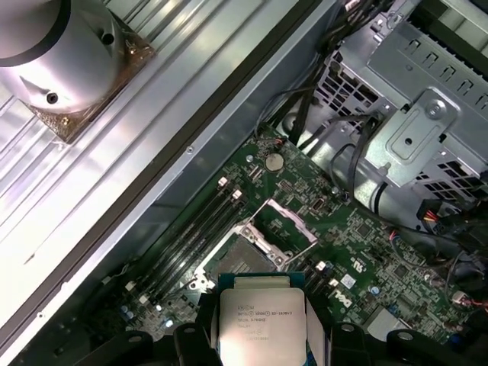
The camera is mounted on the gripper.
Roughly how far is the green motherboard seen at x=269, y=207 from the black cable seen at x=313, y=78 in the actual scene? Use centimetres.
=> 15.0 centimetres
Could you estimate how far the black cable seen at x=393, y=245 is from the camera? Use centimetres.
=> 31.1 centimetres
